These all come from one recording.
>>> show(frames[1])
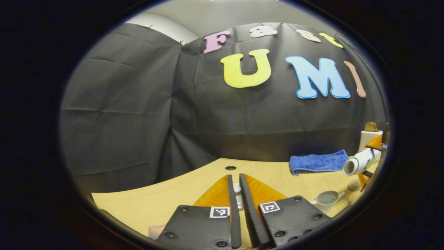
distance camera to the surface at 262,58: 56.4cm
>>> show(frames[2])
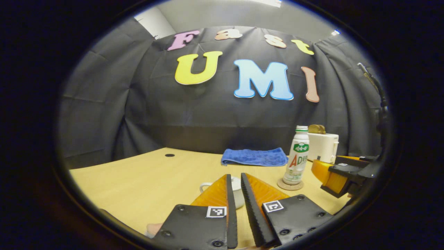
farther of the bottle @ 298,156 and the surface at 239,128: the surface at 239,128
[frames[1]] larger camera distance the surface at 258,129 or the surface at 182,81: the surface at 182,81
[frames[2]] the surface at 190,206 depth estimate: 6.0cm
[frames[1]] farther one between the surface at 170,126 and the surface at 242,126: the surface at 170,126
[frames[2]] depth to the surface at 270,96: 59.9cm
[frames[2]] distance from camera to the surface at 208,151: 73.1cm
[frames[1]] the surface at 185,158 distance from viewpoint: 84.3cm
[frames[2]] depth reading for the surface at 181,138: 73.3cm
